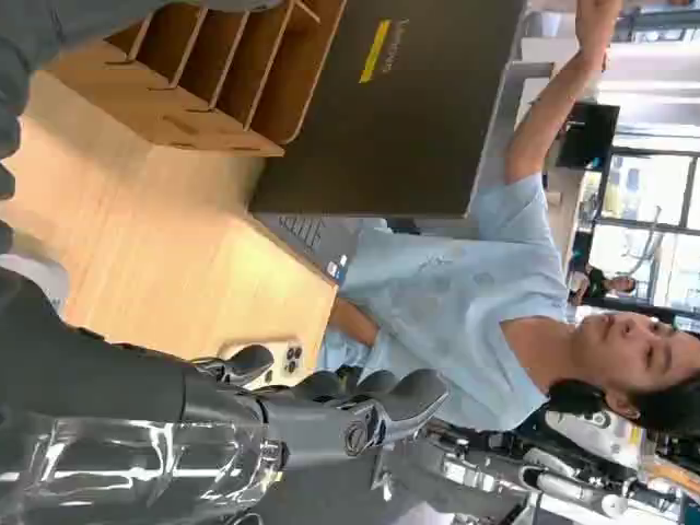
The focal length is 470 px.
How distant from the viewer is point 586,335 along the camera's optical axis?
0.829 m

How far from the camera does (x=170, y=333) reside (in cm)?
42.3

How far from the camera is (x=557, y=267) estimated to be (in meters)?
0.904

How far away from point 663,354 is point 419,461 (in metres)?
2.539

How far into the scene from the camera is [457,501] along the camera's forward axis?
295.2cm

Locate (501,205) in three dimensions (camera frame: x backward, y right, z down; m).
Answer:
(-0.993, 0.313, -0.119)

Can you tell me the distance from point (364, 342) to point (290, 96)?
2.260 feet

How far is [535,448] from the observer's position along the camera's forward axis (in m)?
1.865

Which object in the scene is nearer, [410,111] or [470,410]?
[410,111]

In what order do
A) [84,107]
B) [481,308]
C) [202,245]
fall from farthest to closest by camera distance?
[481,308], [202,245], [84,107]

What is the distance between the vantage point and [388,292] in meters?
0.966

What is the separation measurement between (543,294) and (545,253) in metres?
0.084

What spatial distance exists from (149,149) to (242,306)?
0.203 metres

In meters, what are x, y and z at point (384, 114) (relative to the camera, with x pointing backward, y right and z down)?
(-0.421, 0.030, -0.131)

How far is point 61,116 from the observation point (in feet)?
1.006

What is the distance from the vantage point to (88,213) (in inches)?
13.15

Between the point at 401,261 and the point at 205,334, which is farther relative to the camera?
the point at 401,261

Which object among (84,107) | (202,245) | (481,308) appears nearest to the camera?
(84,107)

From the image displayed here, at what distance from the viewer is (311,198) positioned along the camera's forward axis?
44.1 centimetres

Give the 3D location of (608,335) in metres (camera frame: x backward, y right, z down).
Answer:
(-0.806, 0.433, 0.122)

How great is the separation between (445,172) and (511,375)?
0.618 m

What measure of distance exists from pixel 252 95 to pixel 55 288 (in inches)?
7.03
